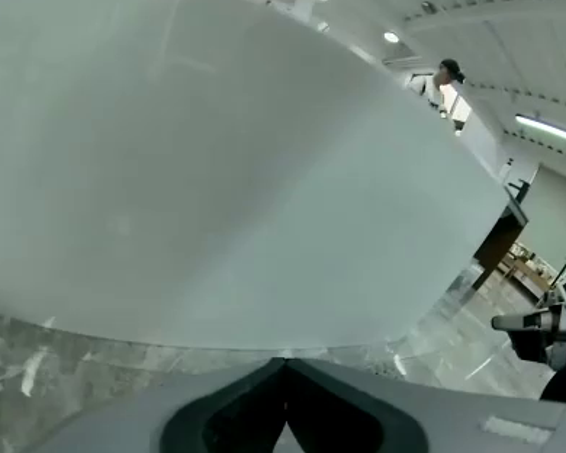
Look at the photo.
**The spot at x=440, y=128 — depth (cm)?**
30.2 centimeters

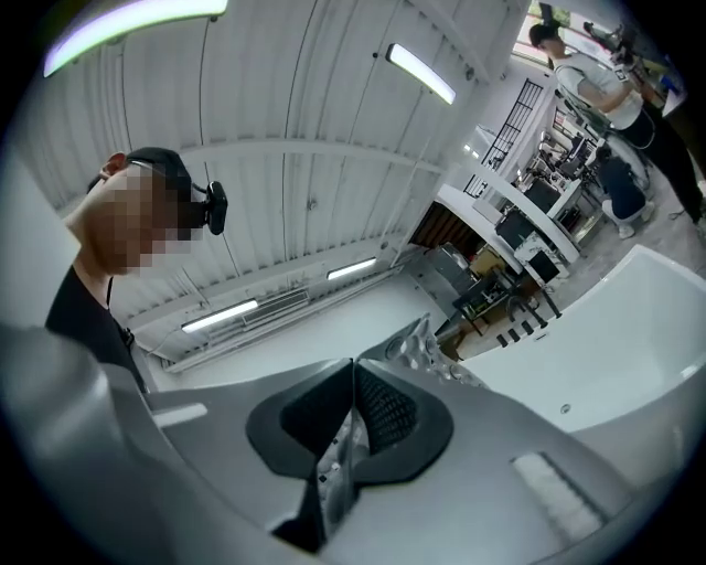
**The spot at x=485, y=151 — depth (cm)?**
523.7 centimeters

